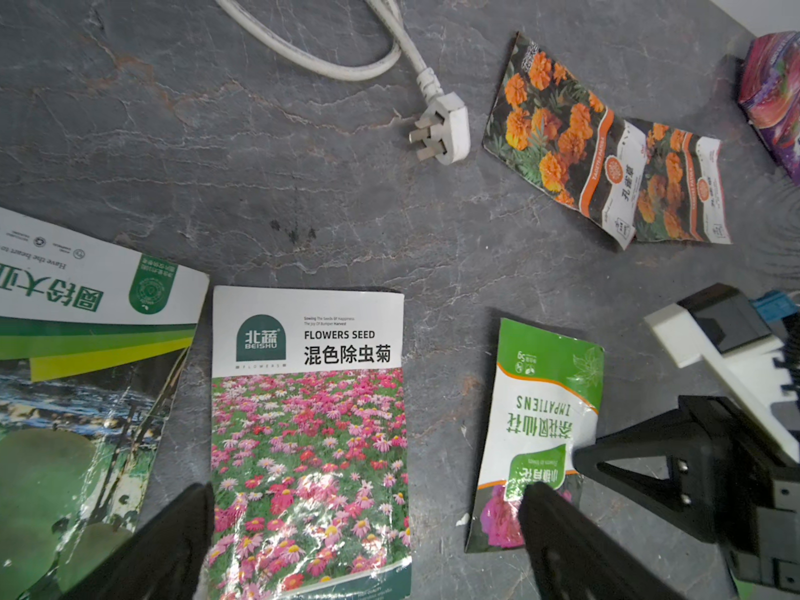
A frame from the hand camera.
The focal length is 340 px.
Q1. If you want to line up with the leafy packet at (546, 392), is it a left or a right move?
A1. right

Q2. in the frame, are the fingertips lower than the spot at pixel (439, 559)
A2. no

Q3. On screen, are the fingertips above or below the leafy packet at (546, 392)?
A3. below

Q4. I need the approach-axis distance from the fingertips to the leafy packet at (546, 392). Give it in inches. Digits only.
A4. 5.2

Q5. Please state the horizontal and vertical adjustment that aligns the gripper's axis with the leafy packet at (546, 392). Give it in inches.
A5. right: 5.3 and down: 3.2

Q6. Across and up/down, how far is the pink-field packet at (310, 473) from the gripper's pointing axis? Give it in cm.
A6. left: 3.0 and down: 7.1

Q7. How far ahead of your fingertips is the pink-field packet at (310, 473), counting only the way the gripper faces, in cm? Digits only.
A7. 6.1

